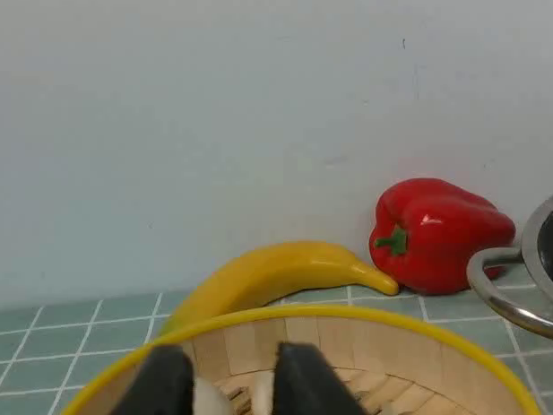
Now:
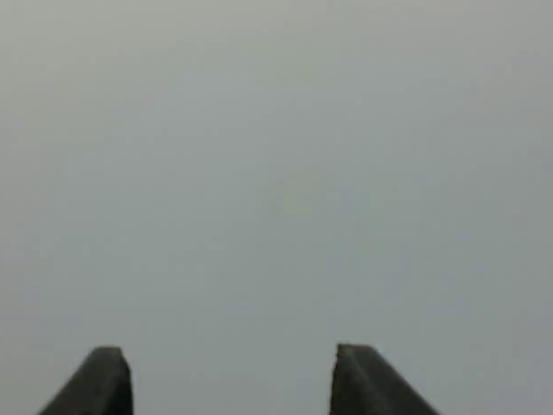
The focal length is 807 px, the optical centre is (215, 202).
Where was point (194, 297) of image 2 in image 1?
out of view
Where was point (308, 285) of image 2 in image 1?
out of view
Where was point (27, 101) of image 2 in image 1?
out of view
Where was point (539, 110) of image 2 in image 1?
out of view
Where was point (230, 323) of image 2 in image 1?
out of view
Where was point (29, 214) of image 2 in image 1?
out of view
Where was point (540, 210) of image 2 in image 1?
out of view
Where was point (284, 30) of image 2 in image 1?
out of view
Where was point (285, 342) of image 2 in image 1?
out of view
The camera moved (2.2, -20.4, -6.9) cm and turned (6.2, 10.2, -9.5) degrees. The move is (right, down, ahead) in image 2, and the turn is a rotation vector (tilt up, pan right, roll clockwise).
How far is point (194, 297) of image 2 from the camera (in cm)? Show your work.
In image 1: out of view, so can't triangulate
Estimated depth ≈ 44.8 cm
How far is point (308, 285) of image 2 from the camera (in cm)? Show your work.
In image 1: out of view, so can't triangulate
Estimated depth ≈ 44.5 cm
